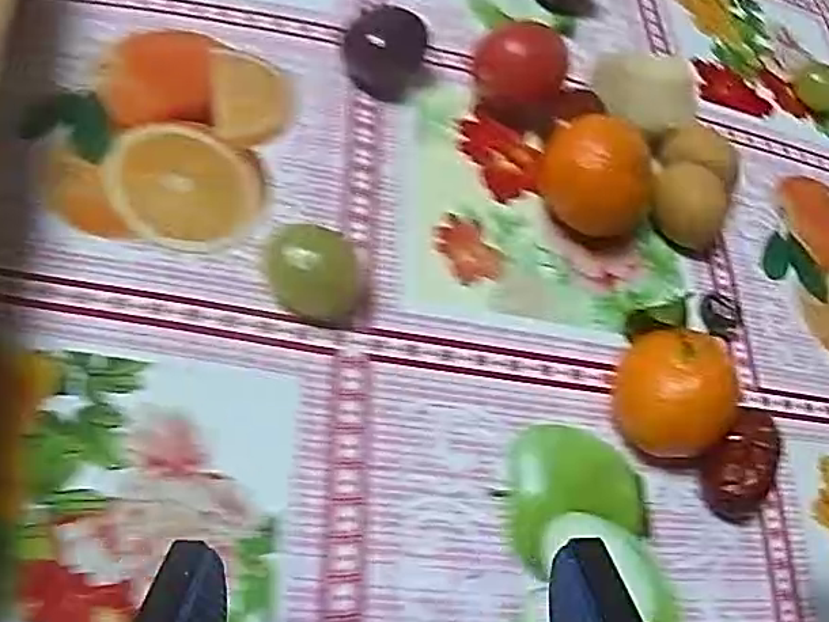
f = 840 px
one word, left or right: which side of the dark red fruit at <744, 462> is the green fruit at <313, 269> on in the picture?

left

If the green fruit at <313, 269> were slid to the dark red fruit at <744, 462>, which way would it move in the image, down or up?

down

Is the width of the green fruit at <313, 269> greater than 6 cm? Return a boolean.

false

